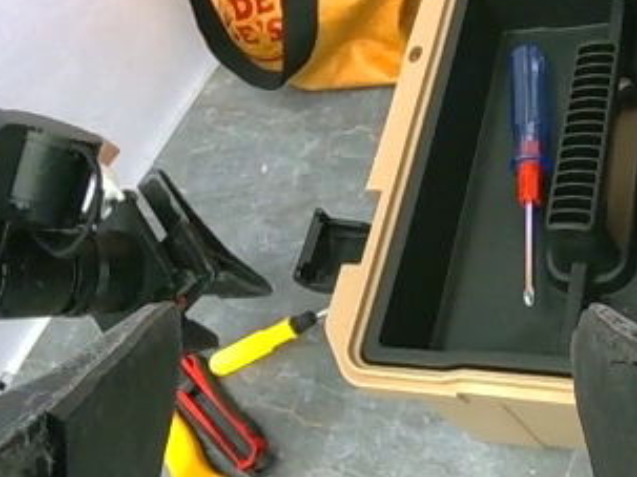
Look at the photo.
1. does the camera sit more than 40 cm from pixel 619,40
yes
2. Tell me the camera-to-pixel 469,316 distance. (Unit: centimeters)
approximately 47 cm
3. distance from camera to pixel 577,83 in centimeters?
approximately 45 cm
